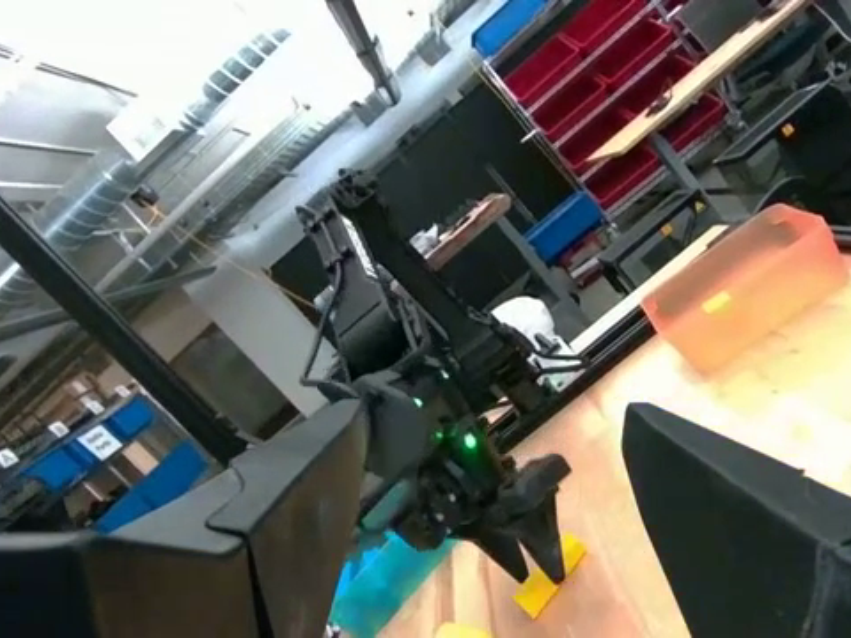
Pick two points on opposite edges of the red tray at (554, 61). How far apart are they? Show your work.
Actual size ~ 52.8 cm
Edges: (514, 94), (572, 44)
Size in the image = sqrt((572 - 514)**2 + (94 - 44)**2) = 77 px
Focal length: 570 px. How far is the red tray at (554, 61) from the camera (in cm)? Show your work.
Distance from the camera = focal length * actual size / size in the image = 570 * 52.8 / 77 = 390.9 cm
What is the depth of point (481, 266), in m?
3.50
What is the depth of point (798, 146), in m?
2.26
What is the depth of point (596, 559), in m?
0.48
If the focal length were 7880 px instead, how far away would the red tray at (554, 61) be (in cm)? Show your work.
Distance from the camera = focal length * actual size / size in the image = 7880 * 52.8 / 77 = 5403.4 cm
